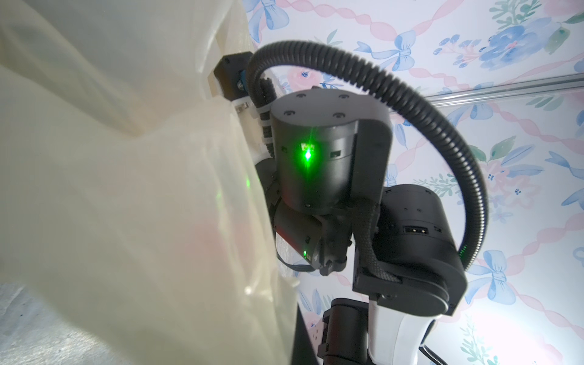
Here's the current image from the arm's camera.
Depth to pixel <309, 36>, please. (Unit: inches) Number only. 22.4
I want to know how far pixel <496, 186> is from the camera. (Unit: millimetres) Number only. 671
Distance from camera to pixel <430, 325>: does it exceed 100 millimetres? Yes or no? Yes
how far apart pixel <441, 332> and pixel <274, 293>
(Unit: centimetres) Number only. 84.5
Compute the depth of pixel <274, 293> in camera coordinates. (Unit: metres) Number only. 0.099
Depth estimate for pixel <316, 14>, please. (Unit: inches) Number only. 20.1
